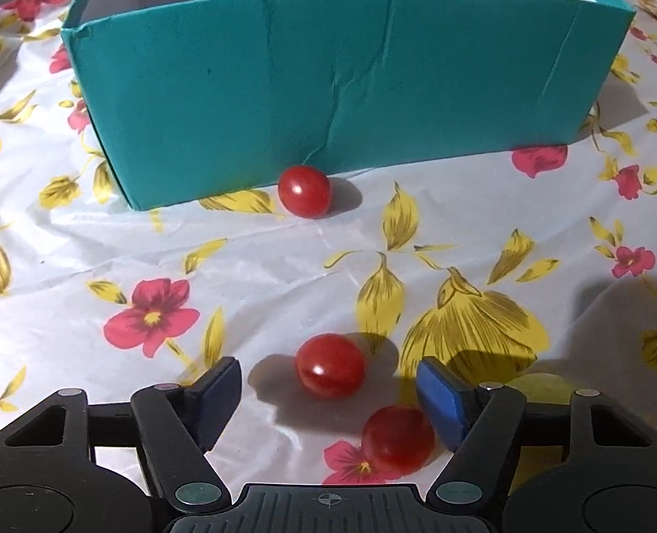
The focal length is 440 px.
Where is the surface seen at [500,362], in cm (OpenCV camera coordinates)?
(7.6, 4.3, 18.3)

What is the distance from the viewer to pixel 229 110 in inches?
6.97

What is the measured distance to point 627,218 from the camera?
0.758 feet

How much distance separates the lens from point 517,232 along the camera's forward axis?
0.220m

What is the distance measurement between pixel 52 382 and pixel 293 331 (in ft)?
0.373

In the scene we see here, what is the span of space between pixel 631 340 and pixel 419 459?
132mm

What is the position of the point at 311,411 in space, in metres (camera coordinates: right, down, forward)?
(-0.007, 0.057, 0.169)

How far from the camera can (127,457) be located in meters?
0.145

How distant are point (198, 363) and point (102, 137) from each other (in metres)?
0.107

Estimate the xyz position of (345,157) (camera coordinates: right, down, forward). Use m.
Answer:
(0.009, -0.056, 0.223)

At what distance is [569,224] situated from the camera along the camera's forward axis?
0.226 m

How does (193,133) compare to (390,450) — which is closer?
(390,450)

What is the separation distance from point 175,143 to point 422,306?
133mm

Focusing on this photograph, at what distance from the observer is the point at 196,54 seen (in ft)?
0.488

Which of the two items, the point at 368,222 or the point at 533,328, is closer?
the point at 533,328

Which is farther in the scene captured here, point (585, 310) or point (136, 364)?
point (585, 310)

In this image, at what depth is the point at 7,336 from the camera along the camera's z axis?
17.4cm

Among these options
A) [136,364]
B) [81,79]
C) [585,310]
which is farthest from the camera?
[585,310]

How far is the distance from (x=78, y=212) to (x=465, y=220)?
0.682ft

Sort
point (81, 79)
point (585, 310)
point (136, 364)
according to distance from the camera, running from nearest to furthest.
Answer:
point (81, 79), point (136, 364), point (585, 310)

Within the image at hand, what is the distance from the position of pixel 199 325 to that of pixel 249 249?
4.3cm

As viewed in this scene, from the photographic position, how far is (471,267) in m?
0.207

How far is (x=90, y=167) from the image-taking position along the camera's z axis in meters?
0.227
